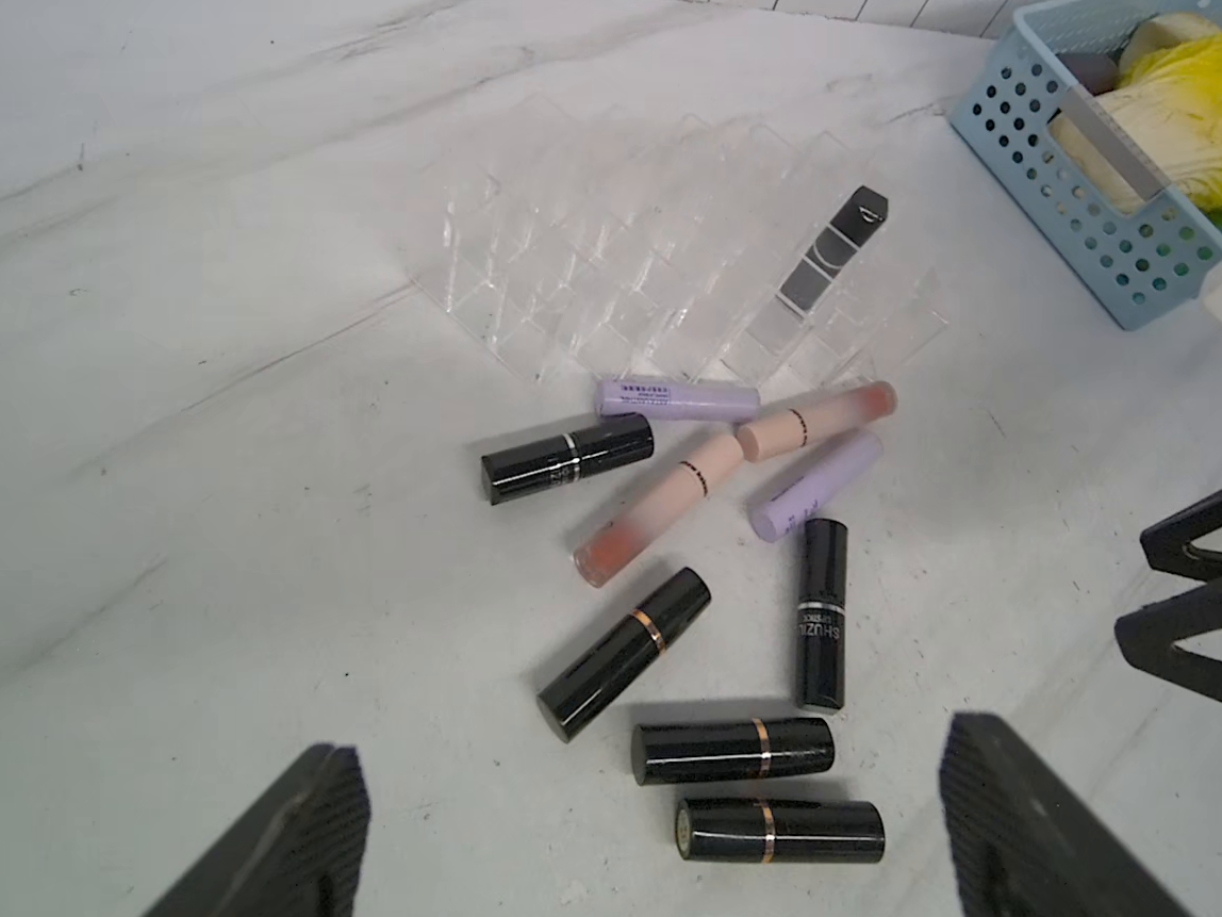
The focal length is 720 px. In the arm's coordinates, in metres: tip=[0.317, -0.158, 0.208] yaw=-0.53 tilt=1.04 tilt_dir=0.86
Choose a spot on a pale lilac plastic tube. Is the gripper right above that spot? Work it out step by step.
Pale lilac plastic tube: pixel (857, 452)
Going straight down, the gripper lands at: (450, 803)
Gap right in the image ≈ 0.182 m
Gap up in the image ≈ 0.144 m
Image right, in the arm's axes = (cos(yaw), sin(yaw)) = (cos(-0.53), sin(-0.53)) = (0.863, -0.506)
Image up, in the arm's axes = (-sin(yaw), cos(yaw)) = (0.506, 0.863)
Move = gap right × image right + gap up × image up = 0.182 × (0.863, -0.506) + 0.144 × (0.506, 0.863) = (0.230, 0.032) m
New position = tip + move = (0.317, -0.158) + (0.230, 0.032) = (0.547, -0.126) m
Length of the move = √(0.230² + 0.032²) = 0.232 m
Lined up (within 0.02 m)? 0.232 ≥ 0.02, so no
